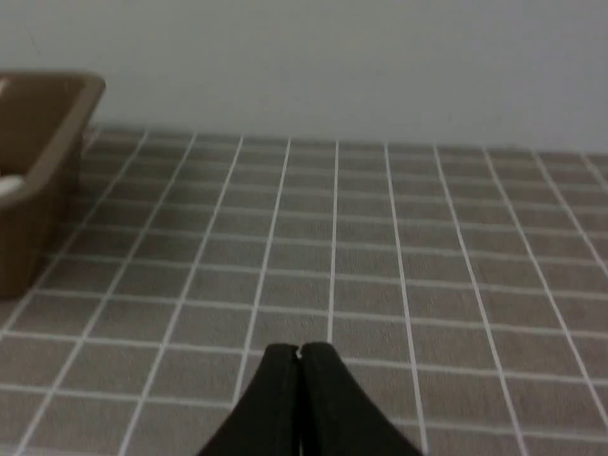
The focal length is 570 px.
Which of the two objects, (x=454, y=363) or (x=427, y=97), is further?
(x=427, y=97)

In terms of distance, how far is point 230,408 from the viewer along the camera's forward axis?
307mm

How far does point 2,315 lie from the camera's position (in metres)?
0.374

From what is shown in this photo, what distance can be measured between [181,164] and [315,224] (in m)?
0.163

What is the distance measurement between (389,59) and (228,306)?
0.289 meters

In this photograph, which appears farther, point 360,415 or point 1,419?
point 1,419

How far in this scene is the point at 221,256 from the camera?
437 millimetres

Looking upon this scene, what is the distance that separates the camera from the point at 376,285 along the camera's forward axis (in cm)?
41.0

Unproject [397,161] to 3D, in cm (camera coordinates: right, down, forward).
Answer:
(9.2, -6.6, 57.0)

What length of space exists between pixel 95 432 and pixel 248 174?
303 mm

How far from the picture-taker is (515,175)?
0.544m

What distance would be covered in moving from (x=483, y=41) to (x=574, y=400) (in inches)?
12.95

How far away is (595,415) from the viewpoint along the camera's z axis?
0.318 meters

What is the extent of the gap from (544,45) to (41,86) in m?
0.431

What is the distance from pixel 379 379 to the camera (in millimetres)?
330

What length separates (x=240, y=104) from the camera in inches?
22.25

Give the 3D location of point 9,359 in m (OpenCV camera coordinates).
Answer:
(-0.177, 0.079, 0.339)

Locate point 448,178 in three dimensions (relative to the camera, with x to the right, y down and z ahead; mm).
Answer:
(134, -46, 542)

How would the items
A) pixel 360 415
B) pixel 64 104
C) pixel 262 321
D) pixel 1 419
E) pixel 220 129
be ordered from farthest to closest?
1. pixel 220 129
2. pixel 64 104
3. pixel 262 321
4. pixel 1 419
5. pixel 360 415

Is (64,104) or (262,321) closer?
(262,321)

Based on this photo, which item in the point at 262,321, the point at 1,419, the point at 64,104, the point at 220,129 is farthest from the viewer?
the point at 220,129

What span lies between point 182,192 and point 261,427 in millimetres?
450

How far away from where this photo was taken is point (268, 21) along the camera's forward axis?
0.518m
